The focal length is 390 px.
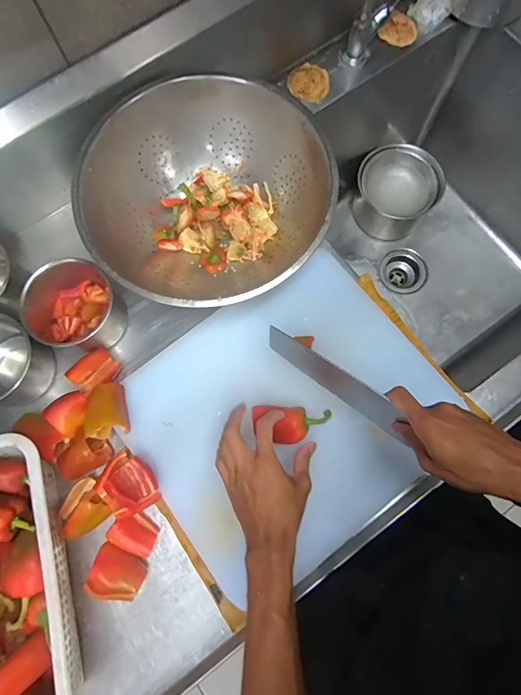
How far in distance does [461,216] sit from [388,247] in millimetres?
189

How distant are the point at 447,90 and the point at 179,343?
0.83 meters

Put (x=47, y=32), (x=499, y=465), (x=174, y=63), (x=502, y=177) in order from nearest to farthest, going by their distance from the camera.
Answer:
(x=499, y=465), (x=47, y=32), (x=174, y=63), (x=502, y=177)

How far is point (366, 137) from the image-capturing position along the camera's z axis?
1.02 metres

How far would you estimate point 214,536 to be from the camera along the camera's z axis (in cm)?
49.5

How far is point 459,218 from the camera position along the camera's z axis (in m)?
0.98

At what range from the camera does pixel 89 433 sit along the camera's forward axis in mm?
486

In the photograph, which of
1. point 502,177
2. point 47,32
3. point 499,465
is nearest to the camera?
point 499,465

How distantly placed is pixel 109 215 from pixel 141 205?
6.9 cm

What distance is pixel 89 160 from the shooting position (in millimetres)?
517

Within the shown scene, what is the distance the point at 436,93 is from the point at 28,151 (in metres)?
0.85

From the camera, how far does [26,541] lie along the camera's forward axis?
1.501 feet

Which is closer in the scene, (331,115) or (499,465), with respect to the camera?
(499,465)

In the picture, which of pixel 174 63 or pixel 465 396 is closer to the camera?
pixel 465 396

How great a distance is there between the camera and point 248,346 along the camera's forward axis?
56.7 centimetres

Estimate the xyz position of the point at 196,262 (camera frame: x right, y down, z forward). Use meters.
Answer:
(-0.100, -0.134, 0.613)

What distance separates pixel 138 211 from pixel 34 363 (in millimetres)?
268

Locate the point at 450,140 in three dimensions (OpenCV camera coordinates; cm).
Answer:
(45.7, -49.8, 93.5)

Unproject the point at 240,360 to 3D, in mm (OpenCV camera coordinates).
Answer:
(-29, 19, 565)

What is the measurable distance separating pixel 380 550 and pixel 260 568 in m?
0.13

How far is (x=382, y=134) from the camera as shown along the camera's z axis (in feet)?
3.32

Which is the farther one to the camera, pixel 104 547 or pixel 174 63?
pixel 174 63

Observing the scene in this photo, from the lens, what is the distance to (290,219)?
1.938 feet
